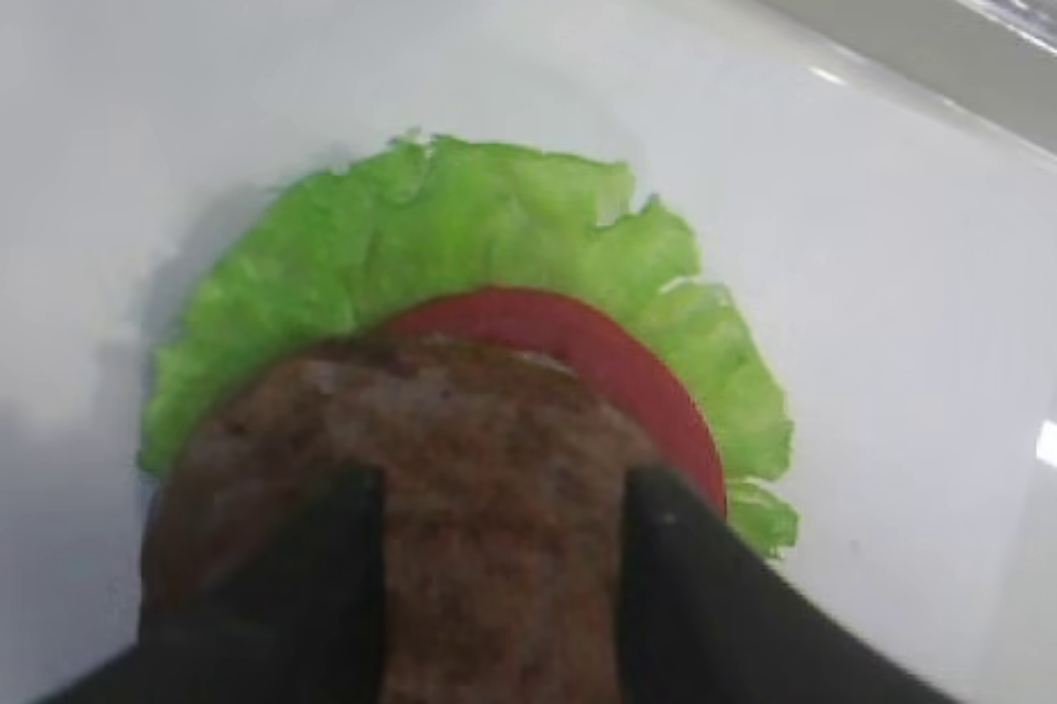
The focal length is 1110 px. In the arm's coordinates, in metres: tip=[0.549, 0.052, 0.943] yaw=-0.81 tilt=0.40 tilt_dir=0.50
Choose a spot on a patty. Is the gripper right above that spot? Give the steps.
Patty: pixel (502, 454)
Going straight down, the gripper lands at: (490, 522)
Offset right in the picture ≈ 0.002 m
Offset up in the picture ≈ 0.008 m
Picture right, in the arm's axes = (cos(yaw), sin(yaw)) = (cos(-0.81), sin(-0.81)) = (0.689, -0.724)
Picture up, in the arm's axes = (-sin(yaw), cos(yaw)) = (0.724, 0.689)
Move = offset right × picture right + offset up × picture up = 0.002 × (0.689, -0.724) + 0.008 × (0.724, 0.689) = (0.007, 0.004) m
New position = tip + move = (0.549, 0.052) + (0.007, 0.004) = (0.556, 0.056) m
Length of the move = √(0.007² + 0.004²) = 0.008 m
Lined up (within 0.02 m)? 0.008 < 0.02, so yes
